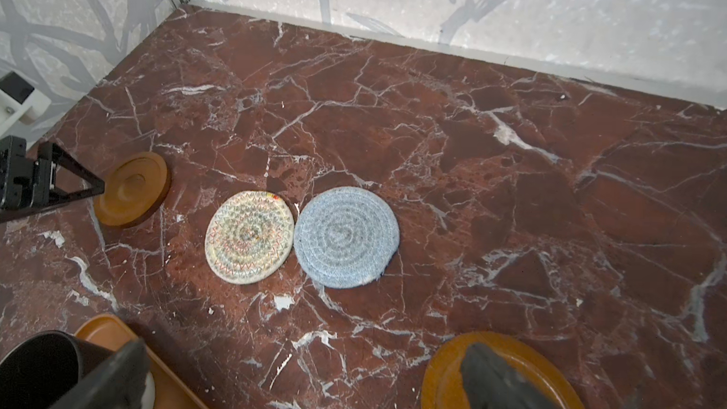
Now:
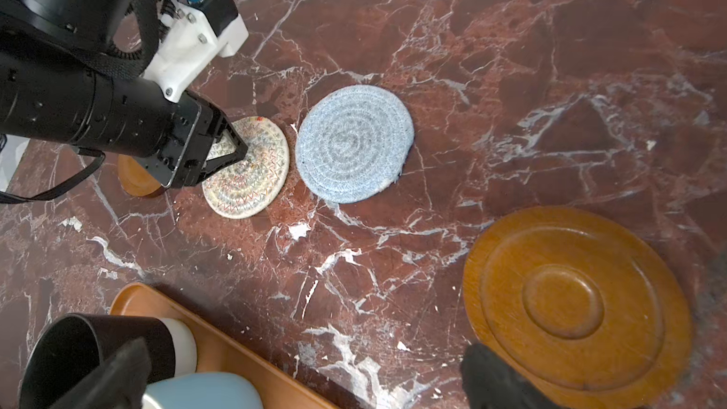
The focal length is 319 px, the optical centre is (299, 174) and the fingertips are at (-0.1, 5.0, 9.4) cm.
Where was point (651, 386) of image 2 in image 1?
out of view
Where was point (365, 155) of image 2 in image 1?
[355, 249]
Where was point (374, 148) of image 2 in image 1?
[364, 245]
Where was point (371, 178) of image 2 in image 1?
[357, 271]
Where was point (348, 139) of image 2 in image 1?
[343, 231]
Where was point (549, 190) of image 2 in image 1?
[500, 320]
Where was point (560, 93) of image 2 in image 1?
[517, 242]
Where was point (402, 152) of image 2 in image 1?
[387, 255]
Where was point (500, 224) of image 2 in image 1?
[459, 340]
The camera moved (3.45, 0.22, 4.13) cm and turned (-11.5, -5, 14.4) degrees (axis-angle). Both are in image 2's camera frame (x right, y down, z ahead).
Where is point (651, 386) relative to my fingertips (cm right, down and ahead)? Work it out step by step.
Match in image 1: out of view, so can't triangulate
Estimated depth: about 17.2 cm
Right of the camera: about 19.1 cm
Down from the camera: about 10.7 cm
Offset = (right, down, depth) - fingertips = (19.1, 10.7, 17.2) - (-0.1, 5.0, 9.4) = (19.2, 5.7, 7.8) cm
Between the fingers? no
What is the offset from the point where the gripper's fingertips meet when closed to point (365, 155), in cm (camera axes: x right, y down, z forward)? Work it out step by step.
Match in image 1: (355, 249)
Lens distortion: small
Without the rotation = (355, 249) rotated by (11.5, 5, -14.4) degrees = (391, 166)
Parallax in x = 391 - 365 = 26 px
Pixels from centre = 391 - 299 = 92 px
Depth = (focal length * move right - pixels from centre * move ahead) / parallax = (319 * 3.45 - 92 * 4.13) / 26 = (1100.55 - 379.96) / 26 = 720.59 / 26 = 27.7 cm
Right of the camera: about 5.7 cm
Down from the camera: about -1.5 cm
Offset = (right, down, depth) - fingertips = (5.7, -1.5, 27.7) - (-0.1, 5.0, 9.4) = (5.8, -6.5, 18.3) cm
Between the fingers? no
